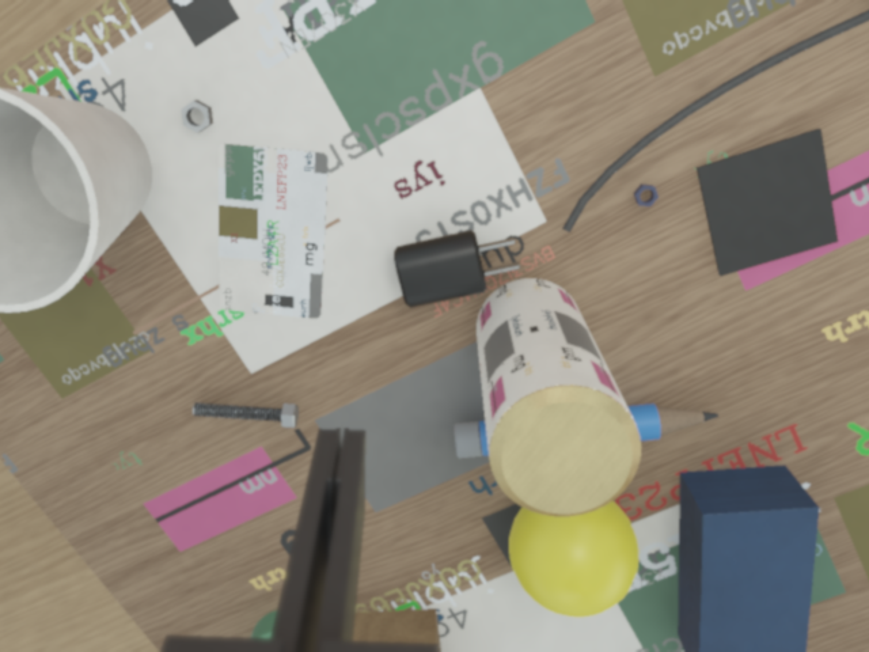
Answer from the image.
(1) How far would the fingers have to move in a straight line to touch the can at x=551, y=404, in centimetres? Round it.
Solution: Approximately 13 centimetres.
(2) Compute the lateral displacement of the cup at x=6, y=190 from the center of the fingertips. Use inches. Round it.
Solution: About 7 inches left.
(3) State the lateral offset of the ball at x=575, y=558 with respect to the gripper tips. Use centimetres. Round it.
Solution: 9 centimetres right, approximately.
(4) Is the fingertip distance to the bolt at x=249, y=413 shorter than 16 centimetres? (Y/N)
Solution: N
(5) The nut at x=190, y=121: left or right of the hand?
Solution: For the nut at x=190, y=121, it's left.
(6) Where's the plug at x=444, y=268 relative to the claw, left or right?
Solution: Pretty sure it's right.
